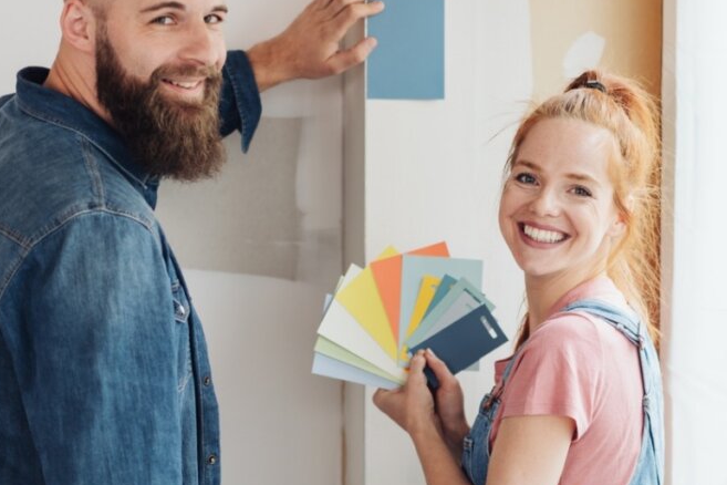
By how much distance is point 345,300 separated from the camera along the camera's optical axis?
163cm

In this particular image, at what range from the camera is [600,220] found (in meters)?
1.47

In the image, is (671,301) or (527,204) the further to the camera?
(671,301)

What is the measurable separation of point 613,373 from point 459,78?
712 millimetres

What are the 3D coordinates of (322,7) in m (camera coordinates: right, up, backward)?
(-0.08, 0.44, -1.84)

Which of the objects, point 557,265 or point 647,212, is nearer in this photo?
point 557,265

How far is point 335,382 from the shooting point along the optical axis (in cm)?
207

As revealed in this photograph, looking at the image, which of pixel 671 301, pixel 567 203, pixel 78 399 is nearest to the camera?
pixel 78 399

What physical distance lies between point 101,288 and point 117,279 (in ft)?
0.08

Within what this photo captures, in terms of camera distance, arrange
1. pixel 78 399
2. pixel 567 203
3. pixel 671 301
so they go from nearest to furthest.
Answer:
pixel 78 399 → pixel 567 203 → pixel 671 301

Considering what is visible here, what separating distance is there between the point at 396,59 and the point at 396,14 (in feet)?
0.26

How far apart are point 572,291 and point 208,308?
83 centimetres

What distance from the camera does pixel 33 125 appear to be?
136 centimetres

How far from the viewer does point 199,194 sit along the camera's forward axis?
6.55ft

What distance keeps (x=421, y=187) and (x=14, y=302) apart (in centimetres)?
84

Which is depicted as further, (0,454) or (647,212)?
(647,212)

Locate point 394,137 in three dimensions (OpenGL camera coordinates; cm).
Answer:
(6, 19, -184)

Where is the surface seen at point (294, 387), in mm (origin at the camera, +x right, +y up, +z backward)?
(-142, -299, -2049)

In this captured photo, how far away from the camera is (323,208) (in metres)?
2.04

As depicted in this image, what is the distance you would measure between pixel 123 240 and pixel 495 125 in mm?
863

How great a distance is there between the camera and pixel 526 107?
73.6 inches

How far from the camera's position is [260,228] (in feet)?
6.64

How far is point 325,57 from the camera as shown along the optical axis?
1848mm
